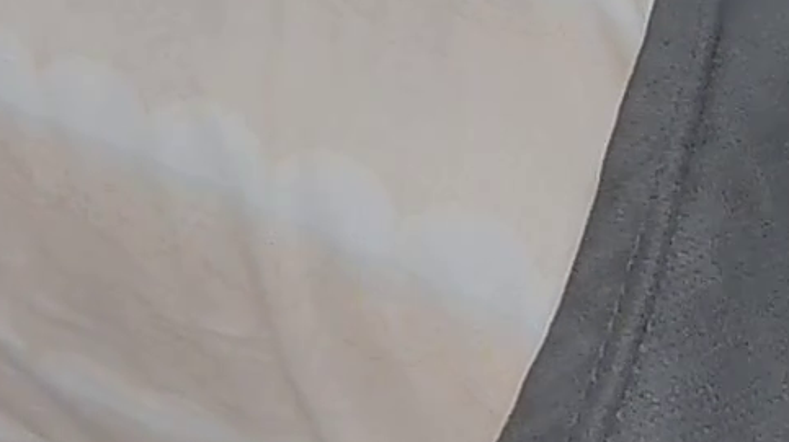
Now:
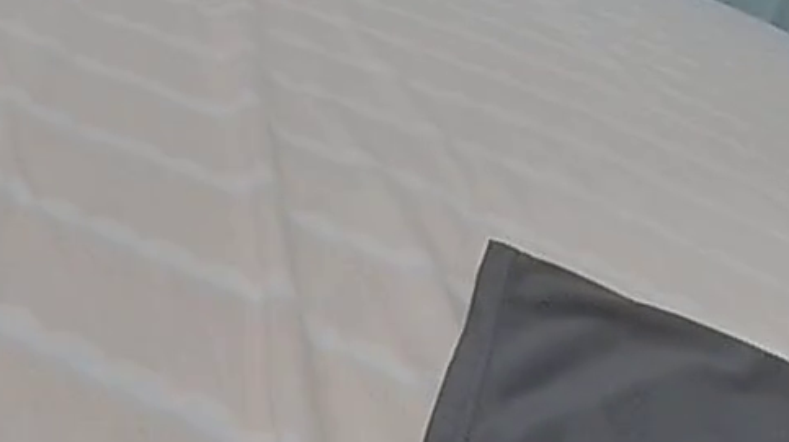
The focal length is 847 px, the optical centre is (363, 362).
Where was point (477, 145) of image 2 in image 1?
out of view
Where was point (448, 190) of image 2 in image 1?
out of view
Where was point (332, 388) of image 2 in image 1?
out of view
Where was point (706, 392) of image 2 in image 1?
out of view
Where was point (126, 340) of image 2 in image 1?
out of view
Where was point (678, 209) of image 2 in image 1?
out of view
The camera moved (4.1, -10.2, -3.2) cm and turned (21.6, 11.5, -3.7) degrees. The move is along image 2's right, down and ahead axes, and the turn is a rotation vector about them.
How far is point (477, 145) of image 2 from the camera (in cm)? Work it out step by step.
In image 1: out of view, so can't triangulate
Estimated depth ≈ 54.9 cm
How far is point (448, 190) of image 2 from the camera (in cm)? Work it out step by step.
In image 1: out of view, so can't triangulate
Estimated depth ≈ 49.1 cm
